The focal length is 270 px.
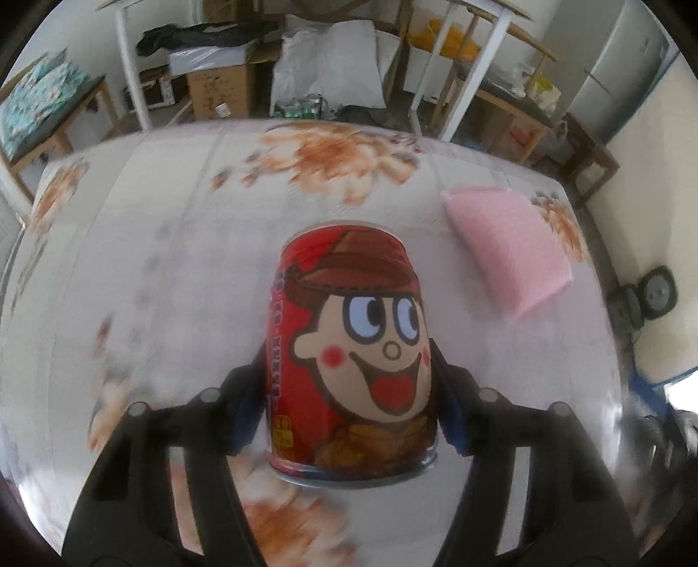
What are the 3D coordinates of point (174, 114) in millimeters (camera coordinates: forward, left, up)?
(927, 865, 819)

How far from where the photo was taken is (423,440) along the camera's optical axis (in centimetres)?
7.5

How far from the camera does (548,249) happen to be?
17.1 cm

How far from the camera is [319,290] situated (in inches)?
3.45

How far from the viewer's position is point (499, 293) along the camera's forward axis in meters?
0.172

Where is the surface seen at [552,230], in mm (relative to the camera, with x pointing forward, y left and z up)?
(232, -223, 55)

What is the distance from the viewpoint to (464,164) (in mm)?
246

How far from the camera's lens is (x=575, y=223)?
0.842 ft

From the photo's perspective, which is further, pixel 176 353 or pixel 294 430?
pixel 176 353

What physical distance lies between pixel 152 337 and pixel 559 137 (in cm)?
162.2

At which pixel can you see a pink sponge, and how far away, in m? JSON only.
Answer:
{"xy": [506, 249], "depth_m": 0.169}

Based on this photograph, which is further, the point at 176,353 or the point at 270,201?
the point at 270,201

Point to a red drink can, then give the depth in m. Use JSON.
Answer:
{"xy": [354, 349], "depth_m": 0.078}

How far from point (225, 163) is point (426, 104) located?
1333 mm

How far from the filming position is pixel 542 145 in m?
1.002

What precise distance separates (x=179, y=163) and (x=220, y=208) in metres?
0.075

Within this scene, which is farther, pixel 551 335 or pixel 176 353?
pixel 551 335

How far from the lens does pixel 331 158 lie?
0.210 metres

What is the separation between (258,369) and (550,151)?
1.588m
